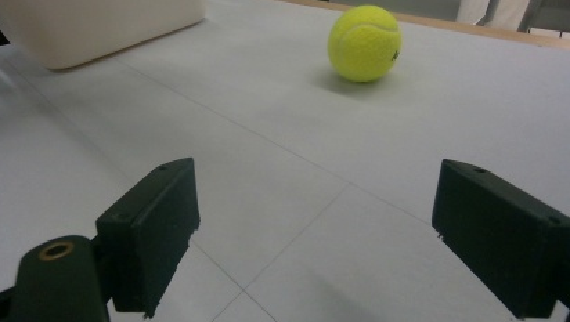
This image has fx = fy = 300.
Find the loose ball and give the pixel.
x=364, y=42

Depth estimate for the spot at pixel x=194, y=97, please. Answer in a sentence.
It's about 29.3 centimetres away.

How far into the scene is the spot at pixel x=529, y=90, counting from the camera? Answer in a sentence.
It's 26.0 centimetres away.

